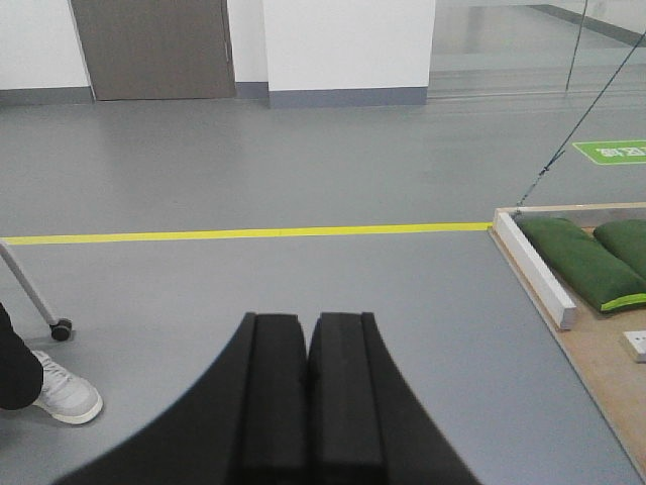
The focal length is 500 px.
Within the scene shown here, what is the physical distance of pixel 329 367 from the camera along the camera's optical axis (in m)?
0.104

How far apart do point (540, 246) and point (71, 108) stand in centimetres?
284.9

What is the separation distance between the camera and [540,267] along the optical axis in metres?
1.440

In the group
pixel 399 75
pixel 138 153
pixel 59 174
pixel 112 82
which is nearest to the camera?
pixel 59 174

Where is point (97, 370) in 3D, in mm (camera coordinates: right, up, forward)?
(-546, -385, 1290)

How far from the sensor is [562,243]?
1535 mm

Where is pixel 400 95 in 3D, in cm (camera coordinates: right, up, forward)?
(53.8, 74.7, 298.5)

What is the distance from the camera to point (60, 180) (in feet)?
7.464

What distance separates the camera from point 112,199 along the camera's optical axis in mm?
2098

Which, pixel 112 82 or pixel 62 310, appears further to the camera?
pixel 112 82

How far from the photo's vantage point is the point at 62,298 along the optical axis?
1545 mm

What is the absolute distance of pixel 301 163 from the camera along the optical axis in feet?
7.697

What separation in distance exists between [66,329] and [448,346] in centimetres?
102.9

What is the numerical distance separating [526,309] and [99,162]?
199.5cm

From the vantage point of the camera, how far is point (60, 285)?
1602mm

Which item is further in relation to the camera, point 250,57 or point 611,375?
point 250,57

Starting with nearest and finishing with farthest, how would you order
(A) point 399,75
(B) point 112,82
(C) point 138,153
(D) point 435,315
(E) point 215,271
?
(D) point 435,315 < (E) point 215,271 < (C) point 138,153 < (A) point 399,75 < (B) point 112,82

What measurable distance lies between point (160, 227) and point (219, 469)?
1.893 metres

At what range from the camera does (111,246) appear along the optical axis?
5.873ft

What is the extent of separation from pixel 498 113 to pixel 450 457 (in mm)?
2984

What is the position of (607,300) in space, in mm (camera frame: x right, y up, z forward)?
(797, -215, 1346)

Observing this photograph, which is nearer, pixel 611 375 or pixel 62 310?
pixel 611 375

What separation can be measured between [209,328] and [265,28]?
196.7 cm
